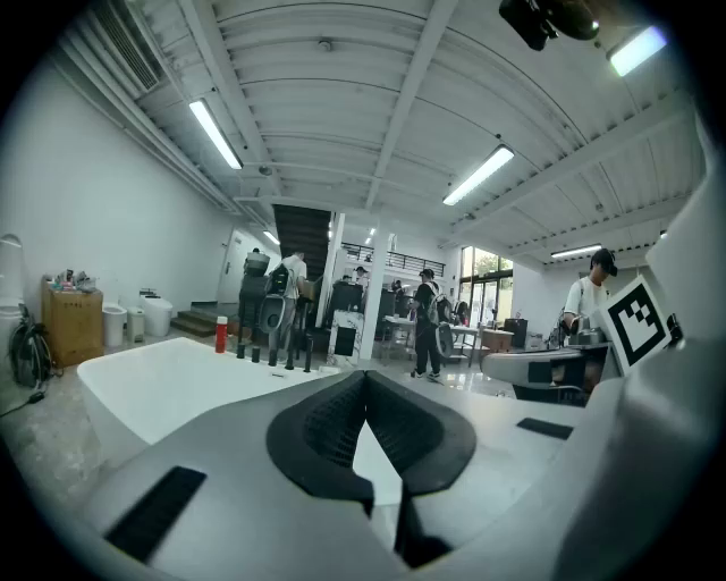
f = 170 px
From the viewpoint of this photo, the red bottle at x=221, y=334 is 0.92 meters away.
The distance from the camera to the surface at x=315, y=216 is 4.04 meters.
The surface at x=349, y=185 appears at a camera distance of 3.11 meters.
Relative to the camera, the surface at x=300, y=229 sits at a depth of 4.35 meters.
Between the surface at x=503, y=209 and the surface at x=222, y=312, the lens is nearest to the surface at x=503, y=209.
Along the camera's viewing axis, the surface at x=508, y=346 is 3.52 meters out.
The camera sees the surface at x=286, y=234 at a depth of 4.45 meters.
